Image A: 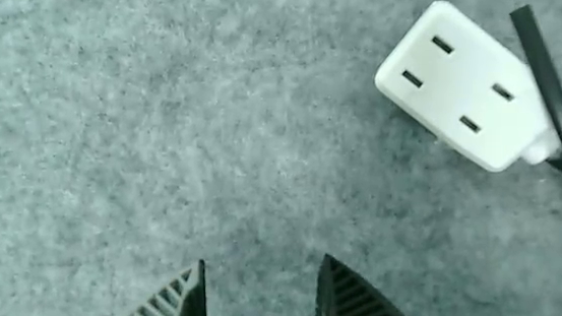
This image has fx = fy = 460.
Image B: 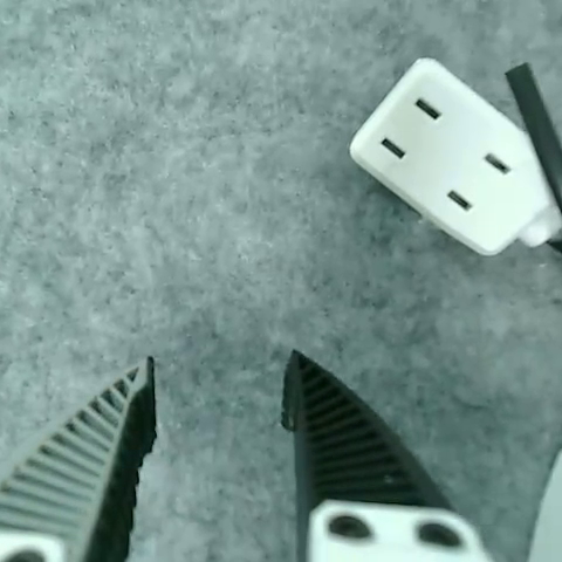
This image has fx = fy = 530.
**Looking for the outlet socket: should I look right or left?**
Right.

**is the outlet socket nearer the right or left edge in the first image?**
Right.

